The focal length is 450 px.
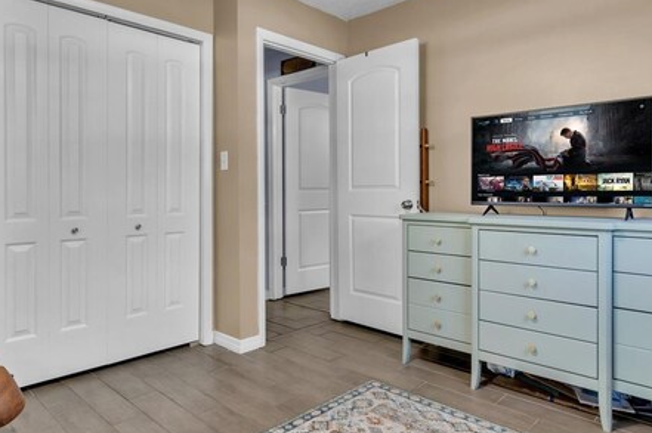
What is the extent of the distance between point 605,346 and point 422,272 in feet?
3.37

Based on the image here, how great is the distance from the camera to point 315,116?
15.9ft

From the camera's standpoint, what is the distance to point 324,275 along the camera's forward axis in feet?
16.6

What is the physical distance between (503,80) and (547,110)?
21.4 inches

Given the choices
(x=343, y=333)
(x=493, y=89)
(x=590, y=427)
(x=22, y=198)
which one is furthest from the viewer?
(x=343, y=333)

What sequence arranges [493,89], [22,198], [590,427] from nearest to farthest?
[590,427] → [22,198] → [493,89]

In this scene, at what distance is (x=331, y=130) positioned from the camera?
3772 mm

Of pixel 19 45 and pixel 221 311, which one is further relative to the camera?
pixel 221 311

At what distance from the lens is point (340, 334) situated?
349 centimetres

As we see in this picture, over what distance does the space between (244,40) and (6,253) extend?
192 cm

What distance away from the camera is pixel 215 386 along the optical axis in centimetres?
257

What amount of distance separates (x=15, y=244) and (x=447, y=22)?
3.06m

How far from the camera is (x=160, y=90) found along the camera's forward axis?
3.01 m

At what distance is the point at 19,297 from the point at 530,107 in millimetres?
3167

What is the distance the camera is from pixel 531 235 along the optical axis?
2272 mm

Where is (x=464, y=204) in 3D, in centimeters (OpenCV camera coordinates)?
(97, -8, 315)

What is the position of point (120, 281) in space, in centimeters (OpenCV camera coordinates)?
(-129, 41, 289)

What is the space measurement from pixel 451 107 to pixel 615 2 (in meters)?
1.11

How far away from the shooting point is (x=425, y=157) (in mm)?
3290

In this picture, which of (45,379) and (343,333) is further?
(343,333)

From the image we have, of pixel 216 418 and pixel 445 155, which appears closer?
pixel 216 418

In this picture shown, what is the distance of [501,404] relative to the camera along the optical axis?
91.6 inches

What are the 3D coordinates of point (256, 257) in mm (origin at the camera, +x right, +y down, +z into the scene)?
(-487, 290, 3205)
